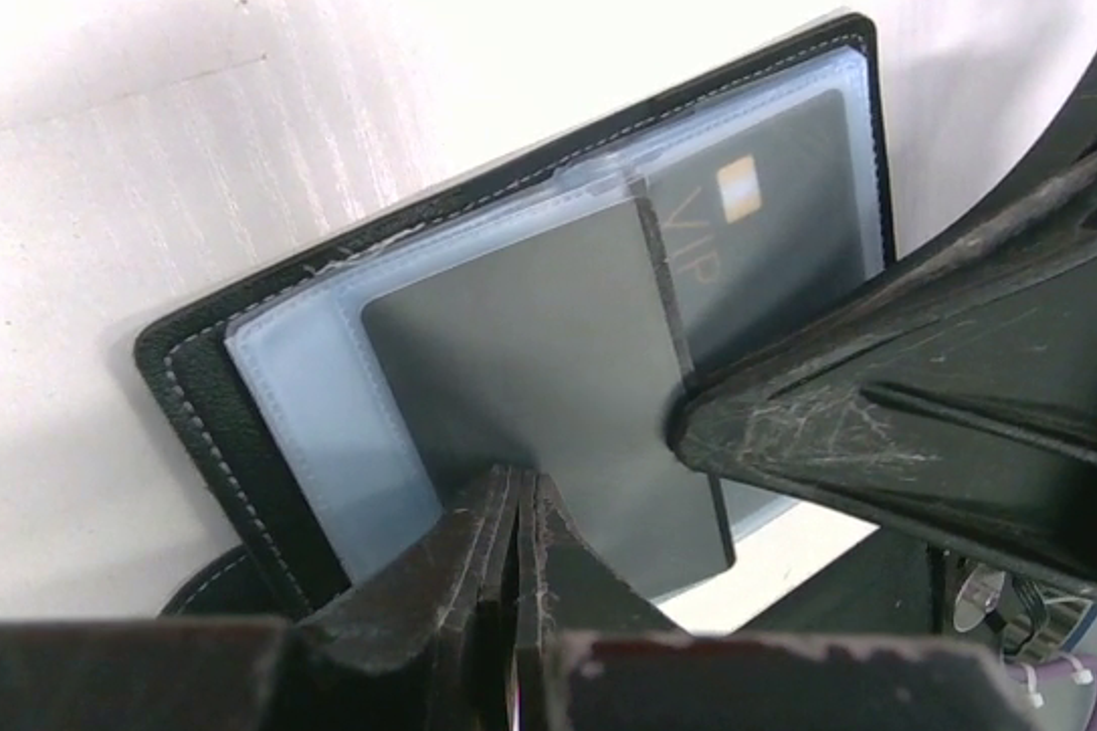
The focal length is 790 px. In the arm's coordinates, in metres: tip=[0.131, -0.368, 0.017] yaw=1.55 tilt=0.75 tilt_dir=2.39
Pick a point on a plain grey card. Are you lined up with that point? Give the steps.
Plain grey card: pixel (530, 356)
Where the gripper would land if lowered straight down: (495, 461)
Offset right in the picture ≈ 0.003 m
Offset up in the picture ≈ 0.023 m
Picture right, in the arm's axes = (cos(yaw), sin(yaw)) = (cos(1.55), sin(1.55)) = (0.021, 1.000)
Picture up, in the arm's axes = (-sin(yaw), cos(yaw)) = (-1.000, 0.021)
Move = offset right × picture right + offset up × picture up = 0.003 × (0.021, 1.000) + 0.023 × (-1.000, 0.021) = (-0.023, 0.003) m
Goal = tip + move = (0.131, -0.368) + (-0.023, 0.003) = (0.108, -0.365) m
Length of the move = √((-0.023)² + 0.003²) = 0.023 m
Lined up (within 0.02 m)? 0.023 ≥ 0.02, so no
